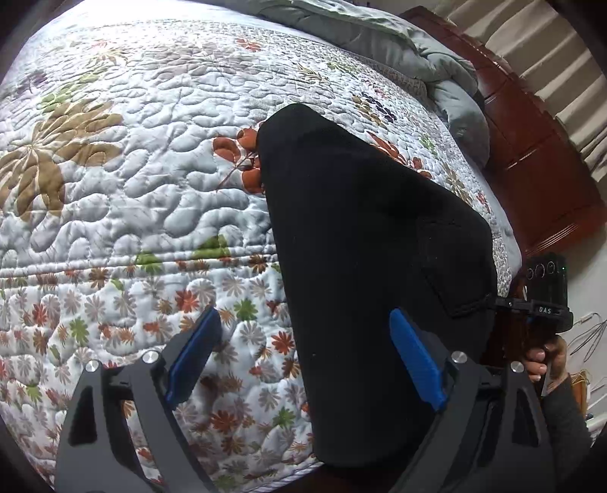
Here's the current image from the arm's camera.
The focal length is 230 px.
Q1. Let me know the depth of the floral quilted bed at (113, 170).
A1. 11 cm

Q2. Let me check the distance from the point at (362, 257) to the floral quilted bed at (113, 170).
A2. 19 cm

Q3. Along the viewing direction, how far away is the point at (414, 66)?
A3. 56 cm

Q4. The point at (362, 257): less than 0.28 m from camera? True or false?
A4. true

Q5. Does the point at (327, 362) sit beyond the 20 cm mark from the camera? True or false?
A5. false

